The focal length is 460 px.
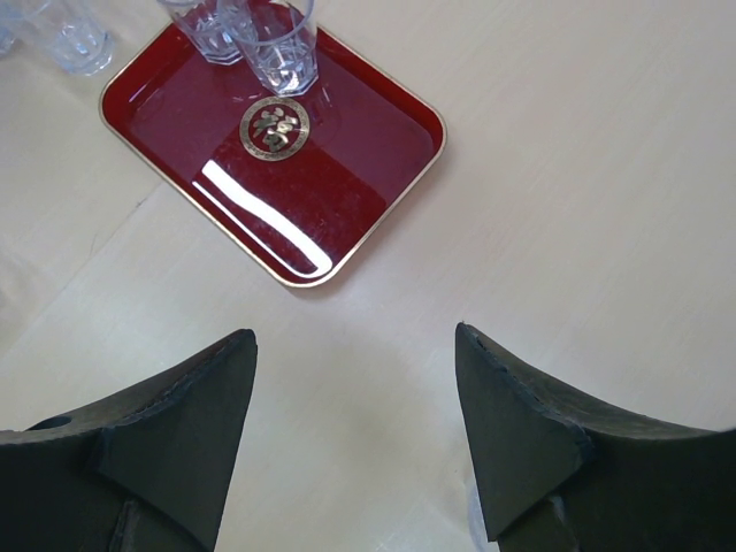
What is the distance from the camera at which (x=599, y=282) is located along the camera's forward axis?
31.7 centimetres

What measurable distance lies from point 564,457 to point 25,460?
0.069 meters

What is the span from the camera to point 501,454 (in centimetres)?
9.7

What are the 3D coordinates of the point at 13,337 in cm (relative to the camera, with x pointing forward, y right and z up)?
(33.5, -26.7, -4.3)

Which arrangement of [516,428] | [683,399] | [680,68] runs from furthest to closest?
[680,68] > [683,399] > [516,428]

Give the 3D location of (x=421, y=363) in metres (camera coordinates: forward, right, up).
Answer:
(0.313, 0.035, -0.058)

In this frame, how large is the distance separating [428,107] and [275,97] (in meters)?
0.122

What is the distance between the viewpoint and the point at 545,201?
0.331 metres

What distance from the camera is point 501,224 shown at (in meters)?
0.329

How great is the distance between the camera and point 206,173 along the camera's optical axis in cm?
34.9

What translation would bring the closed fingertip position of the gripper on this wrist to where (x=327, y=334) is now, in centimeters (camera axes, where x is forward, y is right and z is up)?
(17.2, -2.5, -1.9)

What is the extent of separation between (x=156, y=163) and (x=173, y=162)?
13 millimetres

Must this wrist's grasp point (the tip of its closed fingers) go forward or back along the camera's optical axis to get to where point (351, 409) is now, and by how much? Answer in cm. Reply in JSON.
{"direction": "forward", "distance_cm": 16.1}

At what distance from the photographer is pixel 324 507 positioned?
11.75 inches

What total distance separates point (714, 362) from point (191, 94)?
0.432 m

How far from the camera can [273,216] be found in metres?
0.339

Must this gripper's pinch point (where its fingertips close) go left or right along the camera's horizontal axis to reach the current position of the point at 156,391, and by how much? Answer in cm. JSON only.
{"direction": "left", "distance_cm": 3.8}

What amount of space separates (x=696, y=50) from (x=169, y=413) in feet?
1.442

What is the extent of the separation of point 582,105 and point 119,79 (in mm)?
359

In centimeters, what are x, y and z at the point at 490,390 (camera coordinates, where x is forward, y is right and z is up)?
(10.5, 2.8, -2.6)

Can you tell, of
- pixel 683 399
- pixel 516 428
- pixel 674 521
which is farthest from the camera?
pixel 683 399

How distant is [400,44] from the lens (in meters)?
0.364

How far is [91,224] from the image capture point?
34.9cm

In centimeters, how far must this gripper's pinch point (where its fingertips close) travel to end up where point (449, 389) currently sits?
17.9

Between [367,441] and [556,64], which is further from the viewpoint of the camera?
[556,64]

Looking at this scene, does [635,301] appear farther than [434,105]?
No

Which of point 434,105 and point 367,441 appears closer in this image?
point 367,441
